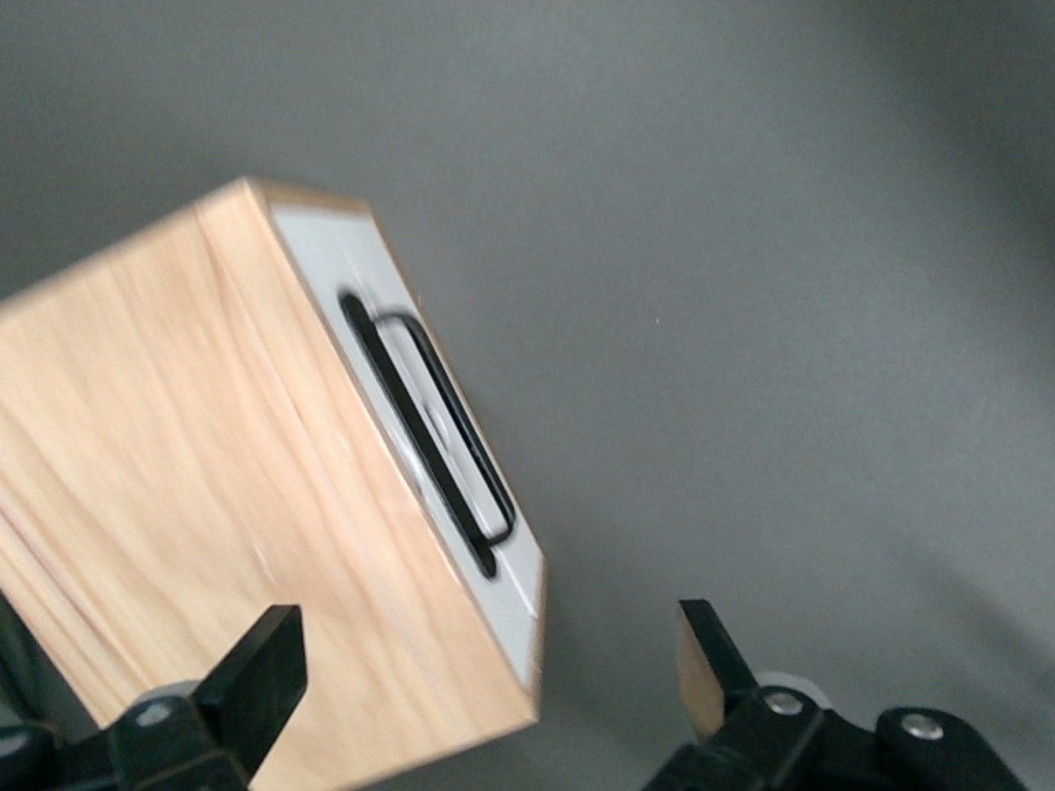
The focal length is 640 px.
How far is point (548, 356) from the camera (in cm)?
54.8
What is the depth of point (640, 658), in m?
0.616
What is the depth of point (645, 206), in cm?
51.3
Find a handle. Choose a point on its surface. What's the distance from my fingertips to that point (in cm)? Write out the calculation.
Where the fingertips would meet: at (492, 644), depth ≈ 16.4 cm
Handle: at (356, 317), depth ≈ 38.2 cm
Forward = object depth - fingertip depth = 38.2 - 16.4 = 21.8 cm
Right of the fingertips ≈ -9.5 cm
Down from the fingertips ≈ -11.3 cm
Total distance = sqrt(forward^2 + right^2 + down^2) = sqrt(21.8^2 + (-9.5)^2 + (-11.3)^2) = 26.3 cm
